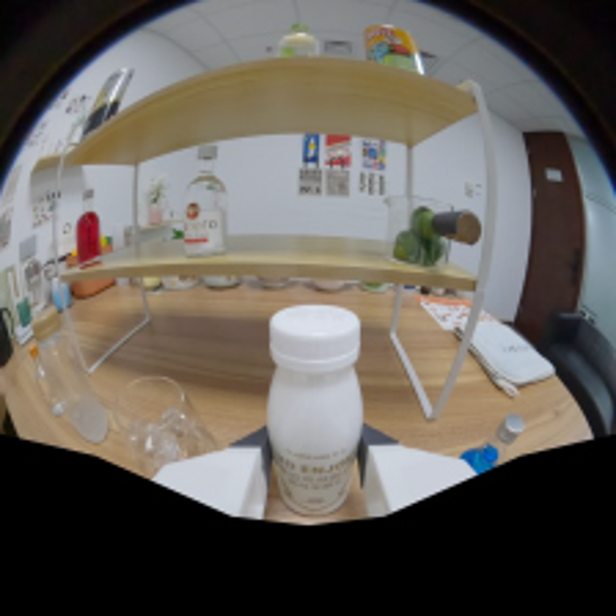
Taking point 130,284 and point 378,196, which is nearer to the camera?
point 130,284

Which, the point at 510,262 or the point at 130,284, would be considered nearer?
the point at 130,284

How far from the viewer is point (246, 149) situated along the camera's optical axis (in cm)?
165.7

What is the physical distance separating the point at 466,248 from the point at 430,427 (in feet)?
7.449

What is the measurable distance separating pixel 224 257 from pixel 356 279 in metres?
0.104

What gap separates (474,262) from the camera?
1920mm

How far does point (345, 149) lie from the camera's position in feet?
5.345

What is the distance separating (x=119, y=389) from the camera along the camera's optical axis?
0.231 m

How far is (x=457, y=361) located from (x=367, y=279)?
0.390 feet

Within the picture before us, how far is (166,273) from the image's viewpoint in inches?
6.63

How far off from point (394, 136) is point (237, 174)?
1.894 metres

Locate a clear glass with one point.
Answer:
[158,419]

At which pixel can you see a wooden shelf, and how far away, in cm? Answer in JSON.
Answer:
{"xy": [276, 262], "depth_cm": 16.1}

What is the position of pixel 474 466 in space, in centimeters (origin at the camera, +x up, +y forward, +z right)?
(-10.7, 10.5, 11.4)

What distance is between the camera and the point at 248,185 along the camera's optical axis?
1786mm

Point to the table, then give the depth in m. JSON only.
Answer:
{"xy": [427, 364], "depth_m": 0.322}

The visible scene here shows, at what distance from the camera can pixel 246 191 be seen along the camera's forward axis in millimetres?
1805

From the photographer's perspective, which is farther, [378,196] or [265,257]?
[378,196]

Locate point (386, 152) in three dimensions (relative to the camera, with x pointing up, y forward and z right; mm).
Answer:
(1311, 1609, 651)

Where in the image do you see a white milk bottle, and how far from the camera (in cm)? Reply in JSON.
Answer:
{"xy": [314, 413], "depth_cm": 8.7}

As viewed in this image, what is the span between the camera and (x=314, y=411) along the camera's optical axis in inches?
3.41
